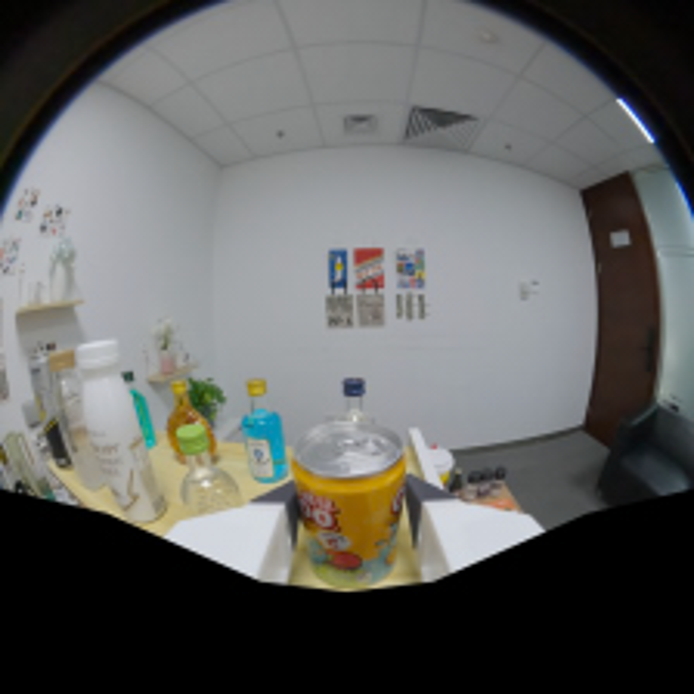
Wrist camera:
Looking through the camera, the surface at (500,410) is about 1949 mm away.
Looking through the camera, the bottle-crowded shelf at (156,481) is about 162 mm away.
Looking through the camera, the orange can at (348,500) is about 92 mm away.
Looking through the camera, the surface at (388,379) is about 1957 mm away.
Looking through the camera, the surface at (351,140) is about 1639 mm away.
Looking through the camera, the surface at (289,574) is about 122 mm away.
